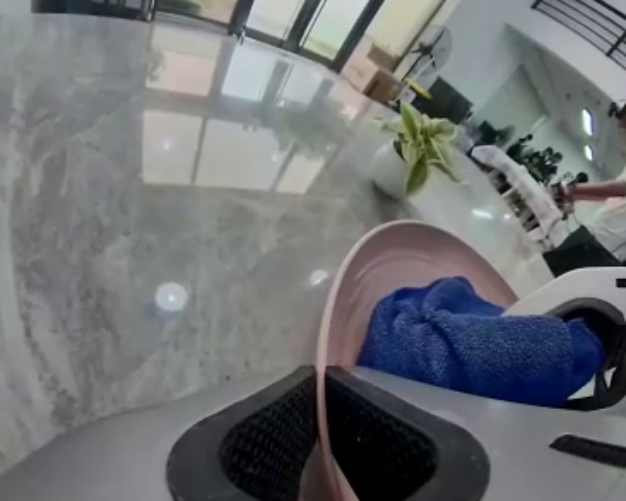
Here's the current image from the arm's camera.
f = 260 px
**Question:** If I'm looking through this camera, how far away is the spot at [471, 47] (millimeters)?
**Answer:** 3087

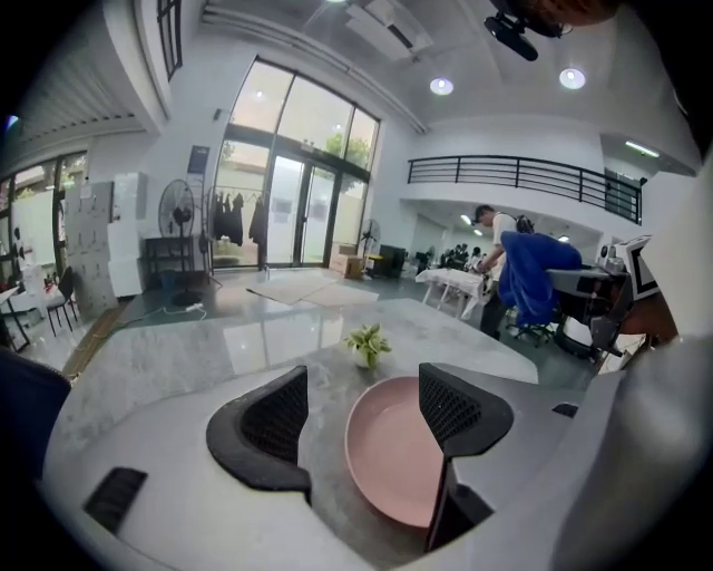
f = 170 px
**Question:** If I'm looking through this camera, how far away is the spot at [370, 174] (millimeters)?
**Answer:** 4008

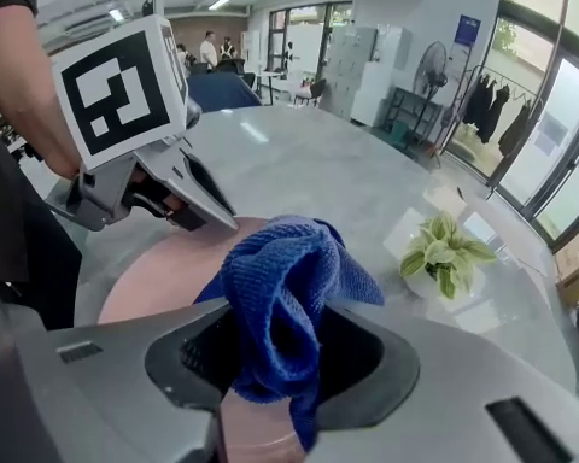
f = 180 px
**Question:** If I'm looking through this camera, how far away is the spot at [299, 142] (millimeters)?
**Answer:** 382

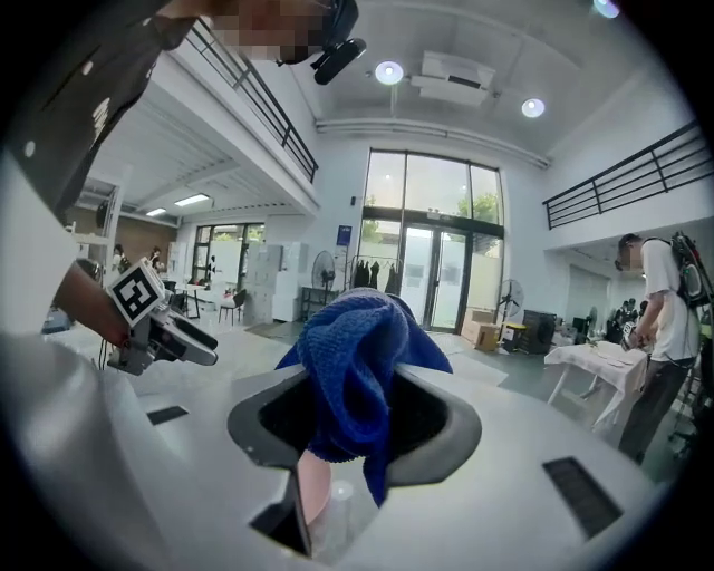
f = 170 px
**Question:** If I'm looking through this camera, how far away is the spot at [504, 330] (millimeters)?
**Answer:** 2569

